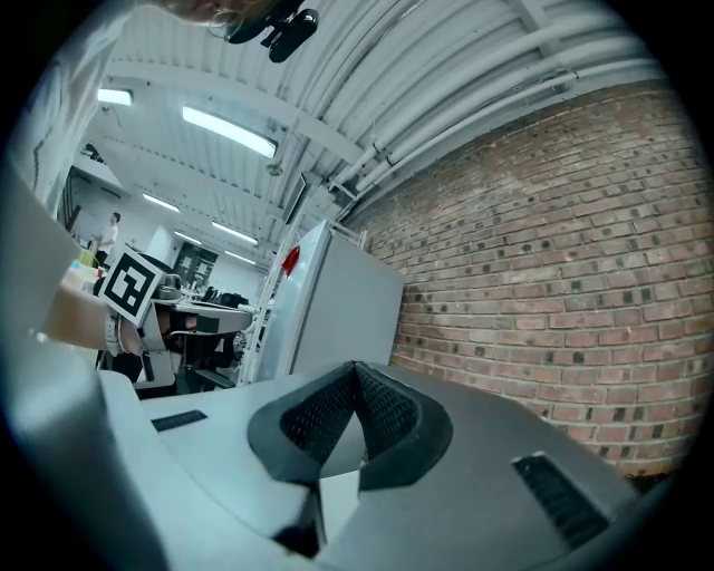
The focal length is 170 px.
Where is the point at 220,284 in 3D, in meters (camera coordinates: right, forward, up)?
(-4.341, 4.456, -0.111)

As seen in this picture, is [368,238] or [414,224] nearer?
[414,224]

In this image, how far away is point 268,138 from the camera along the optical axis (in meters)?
1.185

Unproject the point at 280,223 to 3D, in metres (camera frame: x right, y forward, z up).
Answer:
(-1.698, 3.413, 1.278)

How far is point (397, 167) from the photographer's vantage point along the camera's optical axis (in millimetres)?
1230

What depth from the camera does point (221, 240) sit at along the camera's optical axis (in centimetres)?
433.3

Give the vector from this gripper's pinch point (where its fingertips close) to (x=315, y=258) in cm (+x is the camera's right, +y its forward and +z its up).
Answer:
(-15.0, 50.0, 13.9)

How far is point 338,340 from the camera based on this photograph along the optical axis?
0.645 metres

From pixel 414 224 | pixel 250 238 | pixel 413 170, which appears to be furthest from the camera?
pixel 250 238

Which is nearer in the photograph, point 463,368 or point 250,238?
point 463,368

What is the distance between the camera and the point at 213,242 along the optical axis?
420.2cm

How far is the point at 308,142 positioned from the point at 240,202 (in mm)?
1918

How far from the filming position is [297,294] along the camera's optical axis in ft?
1.890

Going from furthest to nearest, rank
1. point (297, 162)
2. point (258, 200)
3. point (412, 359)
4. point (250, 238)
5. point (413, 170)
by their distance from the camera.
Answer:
point (250, 238), point (258, 200), point (297, 162), point (413, 170), point (412, 359)

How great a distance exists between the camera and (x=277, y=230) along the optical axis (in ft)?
12.271

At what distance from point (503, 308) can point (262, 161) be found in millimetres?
2864

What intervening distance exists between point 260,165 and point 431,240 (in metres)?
2.484

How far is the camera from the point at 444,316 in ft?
2.353

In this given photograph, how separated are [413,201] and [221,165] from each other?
116.15 inches

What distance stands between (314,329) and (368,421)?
0.533 m

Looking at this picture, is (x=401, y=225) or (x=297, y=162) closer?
(x=401, y=225)

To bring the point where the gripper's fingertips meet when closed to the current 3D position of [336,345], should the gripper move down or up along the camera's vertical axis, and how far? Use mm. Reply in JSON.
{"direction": "down", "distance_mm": 199}

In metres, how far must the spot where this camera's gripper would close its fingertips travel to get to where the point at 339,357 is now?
0.594

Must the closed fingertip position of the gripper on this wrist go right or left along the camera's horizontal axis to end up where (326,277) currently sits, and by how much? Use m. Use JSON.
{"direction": "left", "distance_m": 0.113}

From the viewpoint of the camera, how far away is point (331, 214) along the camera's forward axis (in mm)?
2215

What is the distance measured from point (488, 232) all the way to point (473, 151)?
0.683 m

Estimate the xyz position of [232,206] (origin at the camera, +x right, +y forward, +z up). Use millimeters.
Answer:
(-2761, 3034, 1651)
